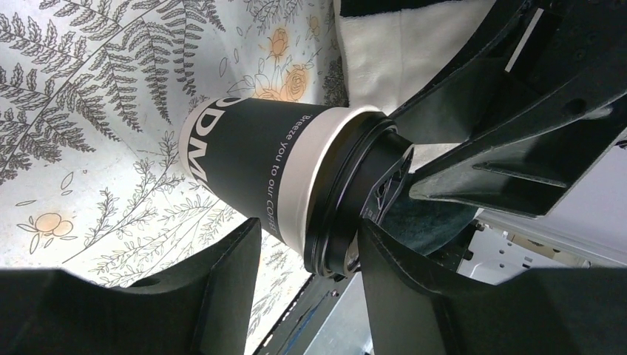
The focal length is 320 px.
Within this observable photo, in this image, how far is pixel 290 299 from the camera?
0.387 metres

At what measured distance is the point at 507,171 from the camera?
0.159m

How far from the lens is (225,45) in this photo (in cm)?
20.3

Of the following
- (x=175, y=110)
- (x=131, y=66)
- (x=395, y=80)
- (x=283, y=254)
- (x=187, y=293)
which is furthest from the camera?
(x=283, y=254)

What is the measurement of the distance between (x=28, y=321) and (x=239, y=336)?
0.080m

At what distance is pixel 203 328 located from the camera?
0.069m

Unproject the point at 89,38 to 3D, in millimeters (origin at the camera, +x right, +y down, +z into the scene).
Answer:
(-104, -65, 144)

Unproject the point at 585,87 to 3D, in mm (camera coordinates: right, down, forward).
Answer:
(114, -40, 133)

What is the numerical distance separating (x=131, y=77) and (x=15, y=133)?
5.5cm

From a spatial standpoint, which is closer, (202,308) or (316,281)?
(202,308)

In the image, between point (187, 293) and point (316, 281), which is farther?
point (316, 281)

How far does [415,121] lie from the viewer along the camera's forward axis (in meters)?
0.197

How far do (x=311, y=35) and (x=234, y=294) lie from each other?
23.2 cm

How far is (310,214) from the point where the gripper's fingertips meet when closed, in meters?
0.012

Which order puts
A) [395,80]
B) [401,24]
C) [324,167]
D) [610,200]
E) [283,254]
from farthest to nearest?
[610,200], [283,254], [395,80], [401,24], [324,167]

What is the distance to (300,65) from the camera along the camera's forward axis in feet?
0.878

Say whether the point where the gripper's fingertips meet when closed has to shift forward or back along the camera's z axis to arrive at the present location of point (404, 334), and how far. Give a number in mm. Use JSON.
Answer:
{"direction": "back", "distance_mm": 79}

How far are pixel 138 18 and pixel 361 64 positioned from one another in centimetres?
16.4

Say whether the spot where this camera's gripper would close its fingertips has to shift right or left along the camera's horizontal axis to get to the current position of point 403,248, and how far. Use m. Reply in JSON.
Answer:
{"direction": "right", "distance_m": 0.031}

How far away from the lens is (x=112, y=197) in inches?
6.91

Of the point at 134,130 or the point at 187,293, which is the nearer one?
the point at 187,293

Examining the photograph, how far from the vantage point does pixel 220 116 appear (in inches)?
7.30

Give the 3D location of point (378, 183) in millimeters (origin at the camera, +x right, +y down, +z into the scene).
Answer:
(28, 1, 139)

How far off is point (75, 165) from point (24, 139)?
0.074ft

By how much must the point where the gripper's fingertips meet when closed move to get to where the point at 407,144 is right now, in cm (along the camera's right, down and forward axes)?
(4.7, -3.6, 0.5)

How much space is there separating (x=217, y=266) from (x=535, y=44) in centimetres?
20.1

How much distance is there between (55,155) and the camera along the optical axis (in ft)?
0.485
